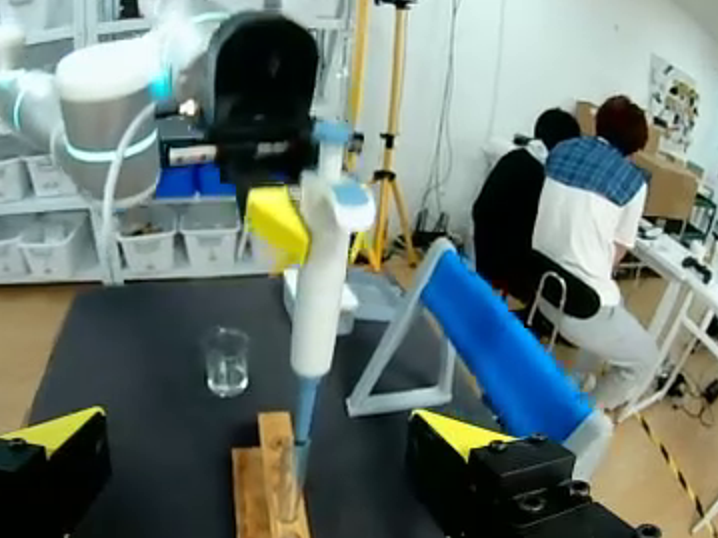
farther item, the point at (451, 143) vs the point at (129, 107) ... The point at (451, 143)
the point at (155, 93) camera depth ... 0.34 meters
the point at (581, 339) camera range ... 1.24 meters
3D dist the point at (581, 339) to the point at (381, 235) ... 1.34 meters
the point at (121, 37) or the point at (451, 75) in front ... The point at (121, 37)
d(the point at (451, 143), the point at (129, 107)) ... 2.66 meters
